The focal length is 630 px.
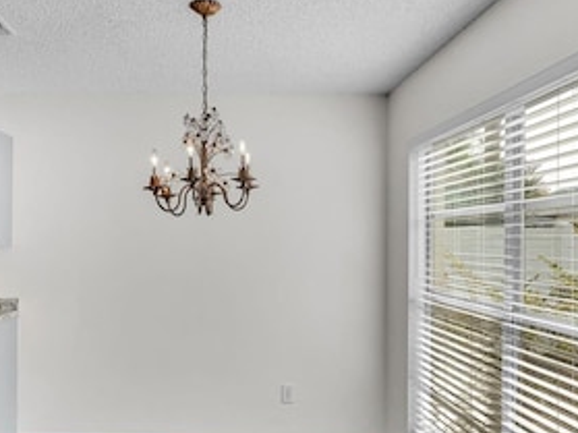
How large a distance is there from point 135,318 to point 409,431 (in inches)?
75.3

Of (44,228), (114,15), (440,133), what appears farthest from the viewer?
(44,228)

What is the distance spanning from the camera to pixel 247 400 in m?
4.30

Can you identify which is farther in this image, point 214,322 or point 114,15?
point 214,322

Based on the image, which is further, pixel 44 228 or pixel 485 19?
pixel 44 228

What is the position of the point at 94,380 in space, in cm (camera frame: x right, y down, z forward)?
(-135, 113, 419)

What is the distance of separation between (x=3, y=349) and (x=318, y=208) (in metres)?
2.29

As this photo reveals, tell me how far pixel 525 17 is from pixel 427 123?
111 centimetres

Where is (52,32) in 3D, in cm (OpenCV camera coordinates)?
(-118, -91, 308)

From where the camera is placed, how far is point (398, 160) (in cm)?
422

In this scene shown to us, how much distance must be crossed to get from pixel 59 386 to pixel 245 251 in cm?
159

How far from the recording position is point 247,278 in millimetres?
4352

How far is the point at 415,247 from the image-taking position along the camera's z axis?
13.1 ft

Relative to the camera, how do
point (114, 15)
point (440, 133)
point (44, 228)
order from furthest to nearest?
point (44, 228), point (440, 133), point (114, 15)

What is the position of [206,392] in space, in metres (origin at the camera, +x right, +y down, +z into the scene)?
(-0.58, 1.22, 4.28)

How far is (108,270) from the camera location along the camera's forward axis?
425cm

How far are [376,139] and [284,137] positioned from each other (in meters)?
0.62

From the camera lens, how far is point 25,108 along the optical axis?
13.9 feet

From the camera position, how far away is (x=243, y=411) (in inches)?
169

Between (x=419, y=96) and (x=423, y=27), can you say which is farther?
(x=419, y=96)

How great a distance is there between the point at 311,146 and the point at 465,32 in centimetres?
148

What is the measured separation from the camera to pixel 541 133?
251 cm

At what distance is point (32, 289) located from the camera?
4168 mm
